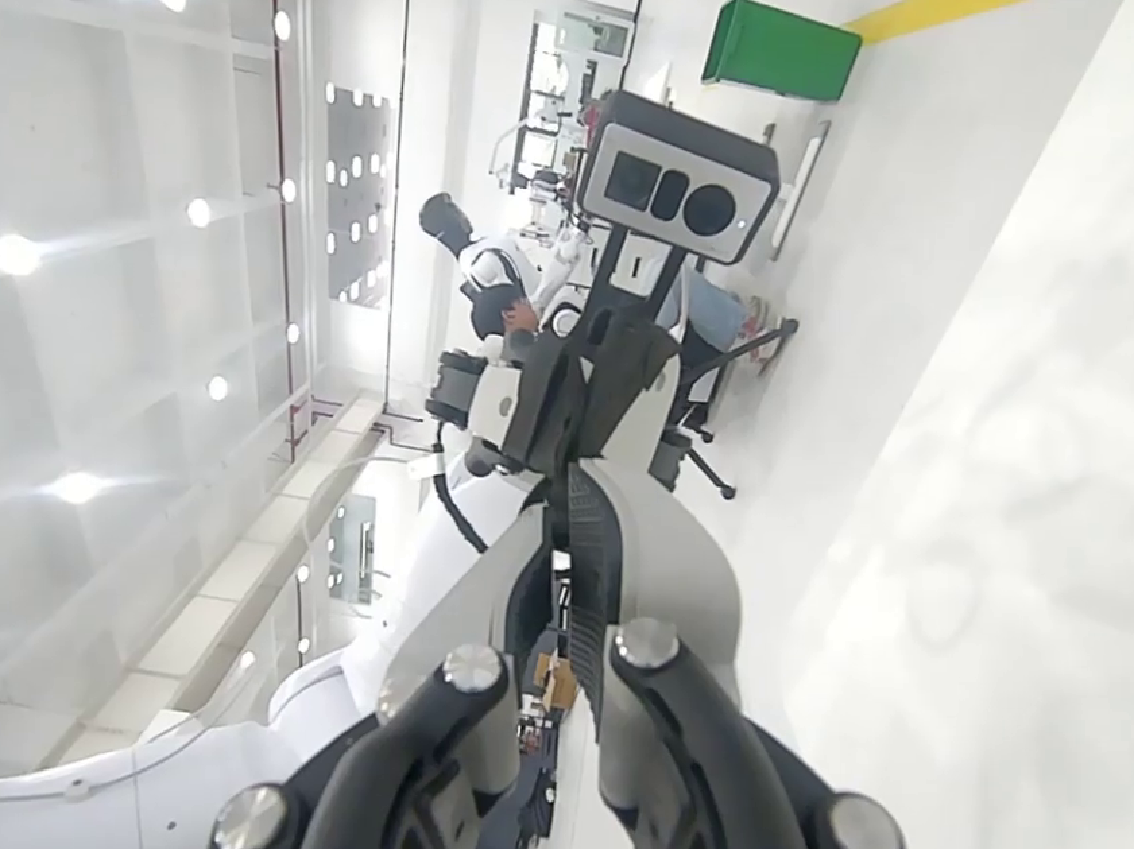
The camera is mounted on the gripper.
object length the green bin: 0.50 m.
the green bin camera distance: 2.04 m.
